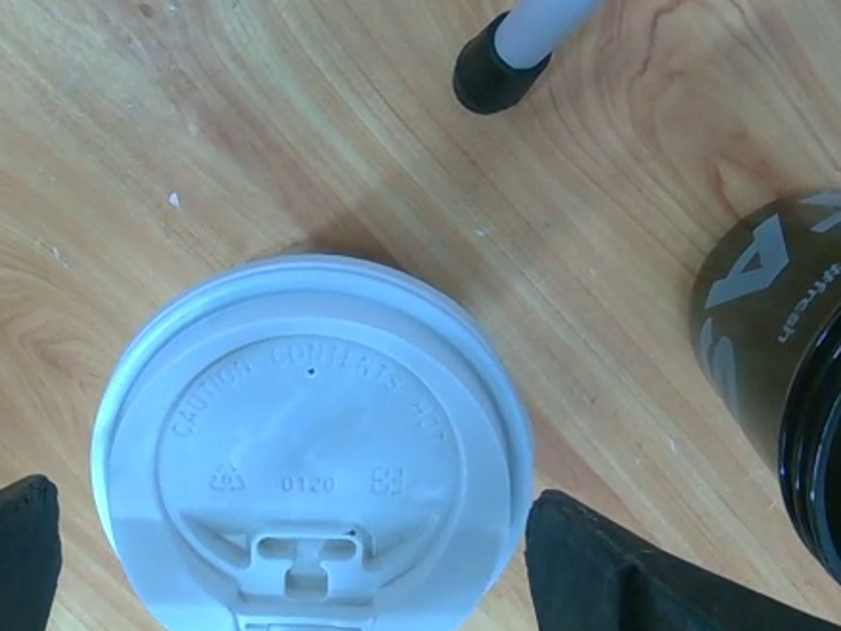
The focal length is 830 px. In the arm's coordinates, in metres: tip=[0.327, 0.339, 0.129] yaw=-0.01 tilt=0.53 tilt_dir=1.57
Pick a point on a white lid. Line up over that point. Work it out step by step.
White lid: pixel (317, 451)
Where the gripper would land: (292, 476)
Gap right in the image ≈ 0.004 m
Gap up in the image ≈ 0.006 m
Image right, in the arm's axes = (cos(yaw), sin(yaw)) = (cos(-0.01), sin(-0.01)) = (1.000, -0.010)
Image up, in the arm's axes = (-sin(yaw), cos(yaw)) = (0.010, 1.000)
Move = gap right × image right + gap up × image up = 0.004 × (1.000, -0.010) + 0.006 × (0.010, 1.000) = (0.004, 0.006) m
Goal = tip + move = (0.327, 0.339) + (0.004, 0.006) = (0.331, 0.345) m
Length of the move = √(0.004² + 0.006²) = 0.007 m
Already lined up (within 0.02 m)? 0.007 < 0.02, so yes
